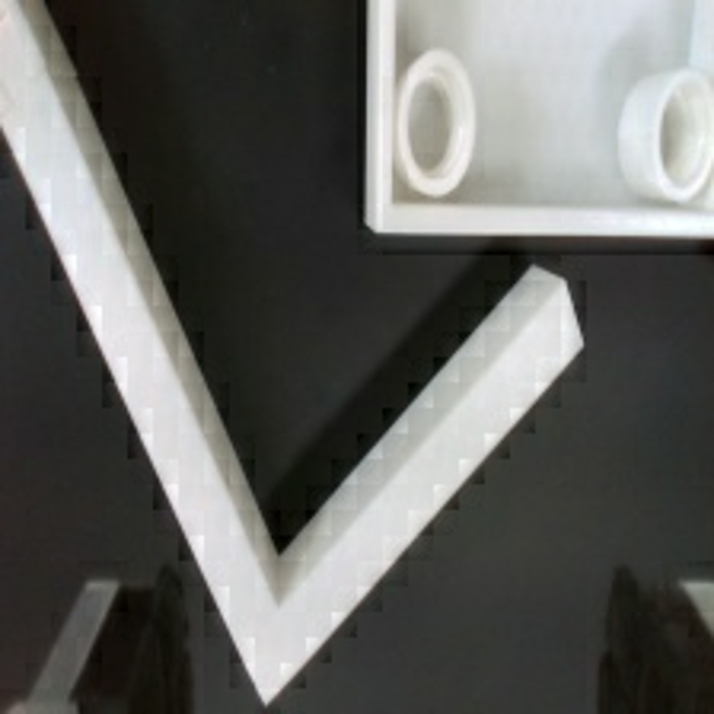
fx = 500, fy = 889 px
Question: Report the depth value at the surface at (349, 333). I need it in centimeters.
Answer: 24.3cm

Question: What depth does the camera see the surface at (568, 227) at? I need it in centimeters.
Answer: 22.4cm

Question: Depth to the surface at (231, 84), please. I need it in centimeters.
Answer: 22.2cm

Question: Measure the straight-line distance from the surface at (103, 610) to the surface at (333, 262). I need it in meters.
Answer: 0.170m

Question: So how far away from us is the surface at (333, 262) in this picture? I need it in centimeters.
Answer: 23.8cm

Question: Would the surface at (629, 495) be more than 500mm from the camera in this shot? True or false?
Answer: false

